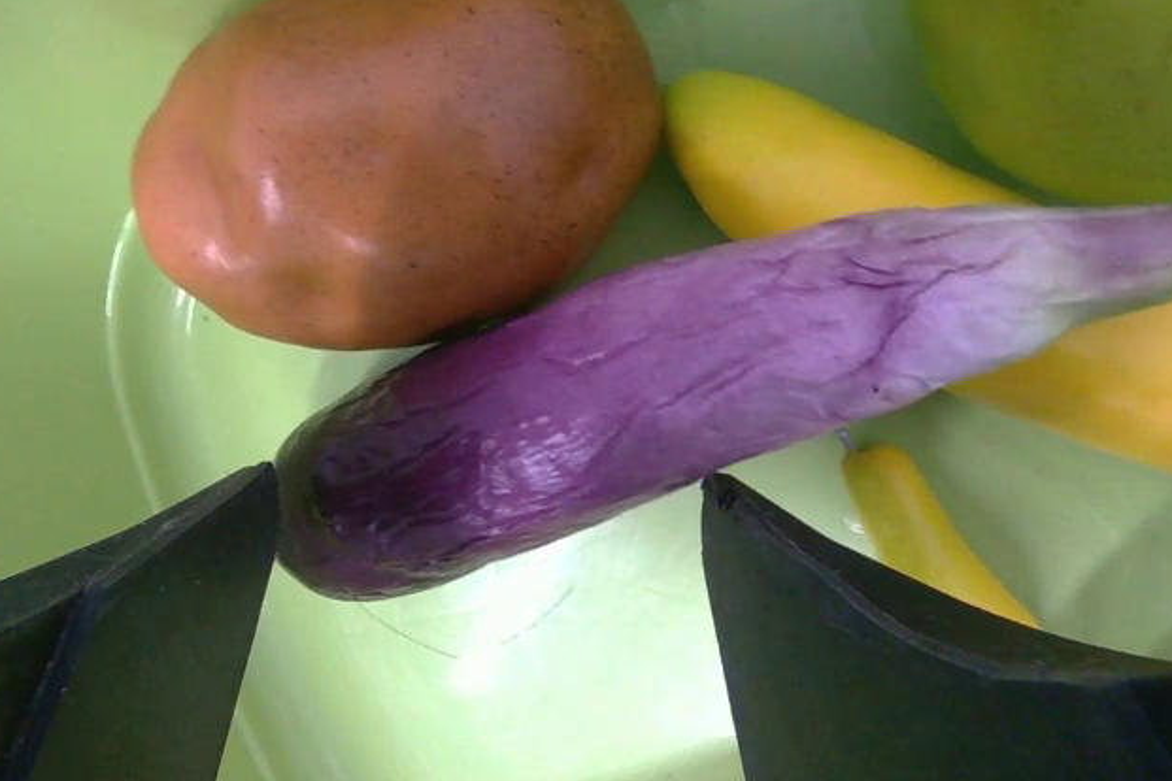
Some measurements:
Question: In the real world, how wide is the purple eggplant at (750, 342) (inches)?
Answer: 1.1 inches

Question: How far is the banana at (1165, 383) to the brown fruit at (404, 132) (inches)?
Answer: 4.4 inches

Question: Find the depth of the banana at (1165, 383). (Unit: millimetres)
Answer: 112 millimetres

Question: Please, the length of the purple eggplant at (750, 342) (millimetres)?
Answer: 123 millimetres

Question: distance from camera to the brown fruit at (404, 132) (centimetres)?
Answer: 12.0 centimetres

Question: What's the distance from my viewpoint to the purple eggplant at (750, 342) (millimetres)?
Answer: 106 millimetres

